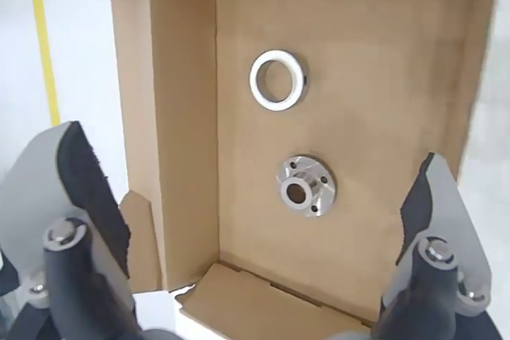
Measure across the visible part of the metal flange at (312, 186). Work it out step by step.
Physical size ≈ 4.9 cm
Endpoints: (277, 186), (336, 186)
Apparent size = 336 − 277 = 59 px
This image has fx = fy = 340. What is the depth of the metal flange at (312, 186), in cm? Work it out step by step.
Distance = focal length × physical size ÷ apparent size = 340 × 4.9 ÷ 59 = 28.2 cm
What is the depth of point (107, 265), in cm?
8.1
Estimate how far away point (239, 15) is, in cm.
29.4
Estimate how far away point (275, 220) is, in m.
0.330
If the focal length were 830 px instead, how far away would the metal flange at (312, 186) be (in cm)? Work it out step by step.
Distance = focal length × physical size ÷ apparent size = 830 × 4.9 ÷ 59 = 68.9 cm
